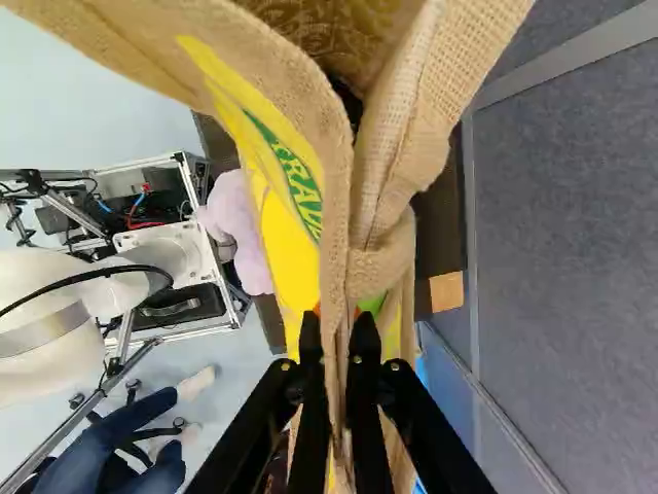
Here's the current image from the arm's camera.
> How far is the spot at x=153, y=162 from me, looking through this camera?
64.9 centimeters
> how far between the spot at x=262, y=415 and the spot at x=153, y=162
78.5 centimeters
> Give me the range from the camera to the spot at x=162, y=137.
107.3 centimeters
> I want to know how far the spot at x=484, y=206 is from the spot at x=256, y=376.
146.9 centimeters
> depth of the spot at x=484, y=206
59.9 centimeters
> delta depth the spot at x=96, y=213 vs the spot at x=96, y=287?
26.3 centimeters
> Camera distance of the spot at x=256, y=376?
146.9 centimeters
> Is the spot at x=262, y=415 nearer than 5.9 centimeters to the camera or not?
No
